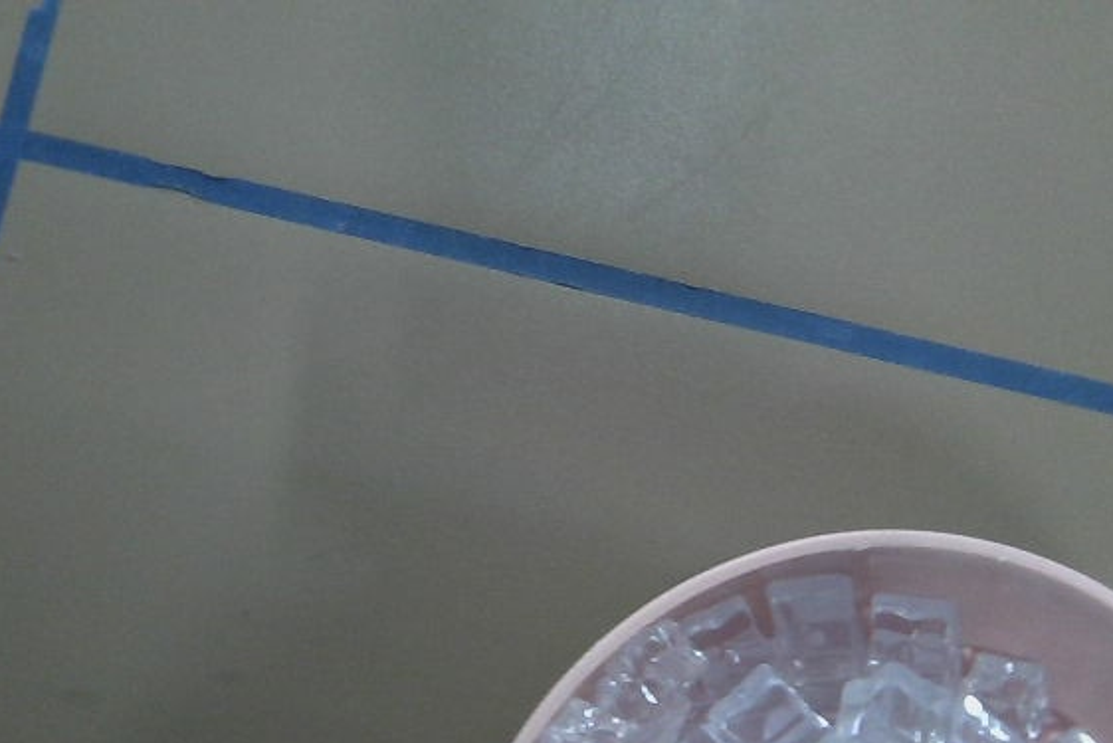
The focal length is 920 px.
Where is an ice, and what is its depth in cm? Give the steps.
Pixel: (911, 629)
Edge pixels: (869, 637), (958, 644)
Size in pixels = sqrt((958 - 869)^2 + (644 - 637)^2) = 89 px
True size: about 2.5 cm
Distance = focal length * true size / size in pixels = 920 * 2.5 / 89 = 25.8 cm
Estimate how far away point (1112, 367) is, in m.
0.308
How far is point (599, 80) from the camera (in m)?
0.308
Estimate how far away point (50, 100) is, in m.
0.304
